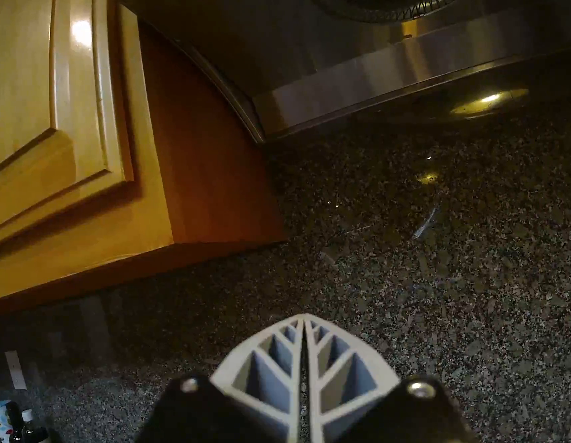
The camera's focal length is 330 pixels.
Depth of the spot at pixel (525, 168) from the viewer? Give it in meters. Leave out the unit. 0.411
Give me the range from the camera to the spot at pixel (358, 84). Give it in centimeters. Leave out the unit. 43.5
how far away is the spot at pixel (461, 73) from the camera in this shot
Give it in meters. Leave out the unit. 0.400
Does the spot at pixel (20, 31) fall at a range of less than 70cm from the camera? yes
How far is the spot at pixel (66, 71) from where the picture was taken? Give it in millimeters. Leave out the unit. 293
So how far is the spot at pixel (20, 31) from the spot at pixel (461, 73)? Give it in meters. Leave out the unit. 0.554
